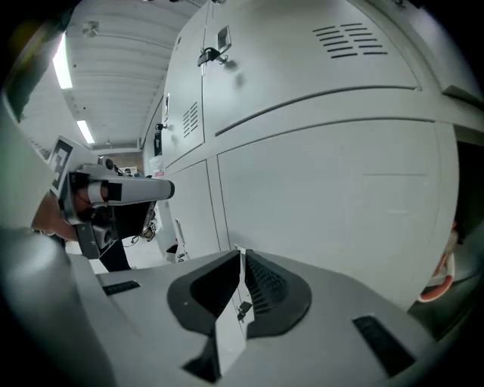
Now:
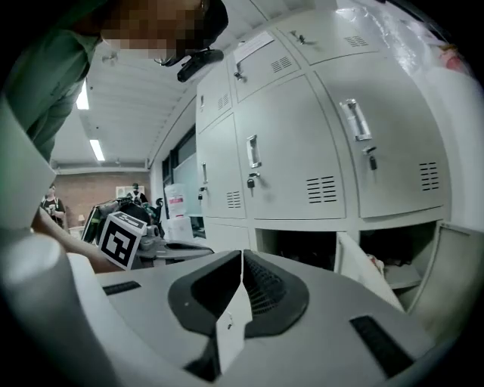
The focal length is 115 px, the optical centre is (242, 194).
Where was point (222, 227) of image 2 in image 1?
[179, 176]
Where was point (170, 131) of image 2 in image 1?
[159, 103]
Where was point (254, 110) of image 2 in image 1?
out of view
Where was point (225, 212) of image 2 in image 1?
[181, 148]
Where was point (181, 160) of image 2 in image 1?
hidden
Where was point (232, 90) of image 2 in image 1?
out of view
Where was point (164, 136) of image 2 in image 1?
[153, 110]
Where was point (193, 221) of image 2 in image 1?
hidden
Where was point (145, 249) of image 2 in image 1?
moved
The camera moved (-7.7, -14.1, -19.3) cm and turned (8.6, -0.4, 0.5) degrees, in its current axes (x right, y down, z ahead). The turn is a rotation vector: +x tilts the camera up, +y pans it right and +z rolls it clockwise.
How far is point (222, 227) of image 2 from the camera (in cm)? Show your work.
Match in image 1: (179, 176)
Lens distortion: too large to triangulate
Depth ≈ 46.9 cm
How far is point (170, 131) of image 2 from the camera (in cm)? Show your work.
Match in image 1: (159, 103)
Lens distortion: too large to triangulate
Depth ≈ 206.4 cm
